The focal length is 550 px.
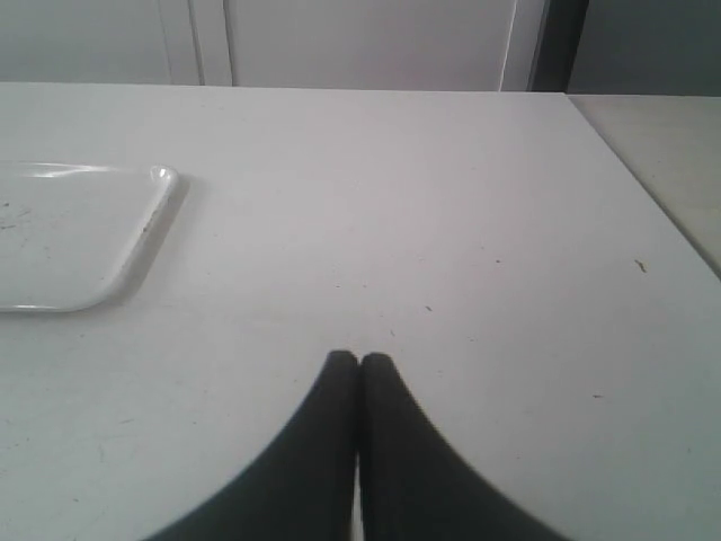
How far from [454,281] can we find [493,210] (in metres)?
0.107

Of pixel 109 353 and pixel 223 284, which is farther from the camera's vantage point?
pixel 223 284

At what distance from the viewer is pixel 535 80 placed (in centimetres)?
107.6

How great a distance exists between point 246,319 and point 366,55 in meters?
0.850

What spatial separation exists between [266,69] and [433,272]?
849 mm

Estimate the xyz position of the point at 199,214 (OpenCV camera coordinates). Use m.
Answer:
(-0.131, -0.027, 0.460)

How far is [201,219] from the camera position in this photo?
17.87 inches

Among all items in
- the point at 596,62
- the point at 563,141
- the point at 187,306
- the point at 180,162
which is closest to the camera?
the point at 187,306

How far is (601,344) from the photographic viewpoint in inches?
13.78

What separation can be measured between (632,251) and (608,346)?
4.55 inches

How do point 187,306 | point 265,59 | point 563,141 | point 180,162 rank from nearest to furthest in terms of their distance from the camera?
point 187,306 → point 180,162 → point 563,141 → point 265,59

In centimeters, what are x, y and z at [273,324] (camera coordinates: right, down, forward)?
(-5.5, 5.0, 35.7)

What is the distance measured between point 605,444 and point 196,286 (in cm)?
26.9

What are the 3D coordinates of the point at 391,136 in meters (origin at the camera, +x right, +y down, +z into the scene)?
(0.035, -0.117, 0.591)

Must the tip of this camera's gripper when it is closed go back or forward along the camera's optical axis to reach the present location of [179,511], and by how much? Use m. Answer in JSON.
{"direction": "forward", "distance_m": 0.137}

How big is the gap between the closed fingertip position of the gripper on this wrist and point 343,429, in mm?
34

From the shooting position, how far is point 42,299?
14.56 inches

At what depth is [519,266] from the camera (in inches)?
16.23

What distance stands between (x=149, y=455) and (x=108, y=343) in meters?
0.091

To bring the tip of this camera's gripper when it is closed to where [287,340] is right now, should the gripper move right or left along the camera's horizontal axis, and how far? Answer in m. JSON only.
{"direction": "left", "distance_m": 0.044}

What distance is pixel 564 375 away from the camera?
1.076ft

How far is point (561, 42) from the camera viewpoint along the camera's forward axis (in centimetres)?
101.6

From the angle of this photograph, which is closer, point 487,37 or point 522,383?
point 522,383

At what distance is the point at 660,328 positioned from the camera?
36.3 cm

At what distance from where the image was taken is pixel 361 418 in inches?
3.69

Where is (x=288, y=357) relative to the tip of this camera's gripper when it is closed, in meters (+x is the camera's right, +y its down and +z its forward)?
(-0.042, 0.035, 0.214)

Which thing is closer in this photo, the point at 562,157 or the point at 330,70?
the point at 562,157
